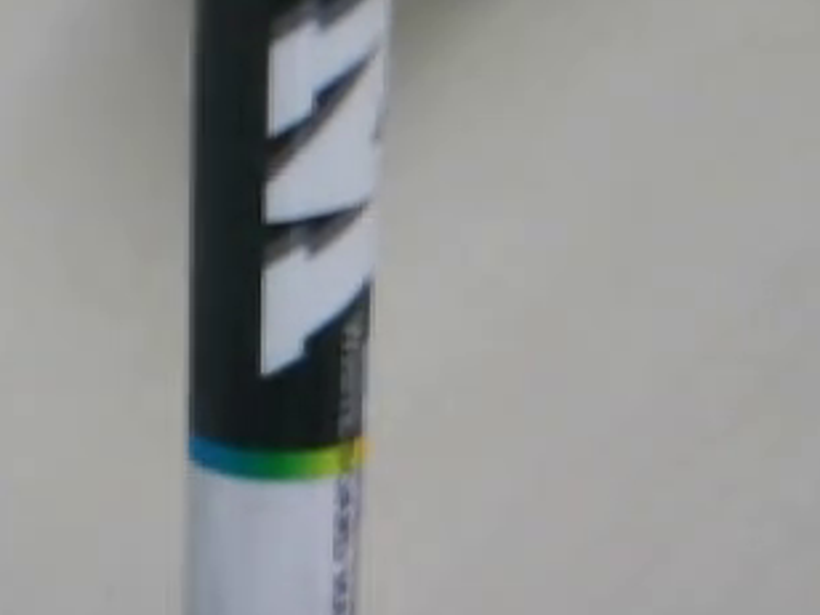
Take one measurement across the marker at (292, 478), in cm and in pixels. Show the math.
True span ≈ 1.3 cm
Opposite edges: (190, 477), (361, 480)
Span in pixels = √((361 − 190)² + (480 − 477)²) = 171 px
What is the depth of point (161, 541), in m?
0.217
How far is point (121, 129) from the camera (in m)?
0.223
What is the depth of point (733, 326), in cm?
16.7
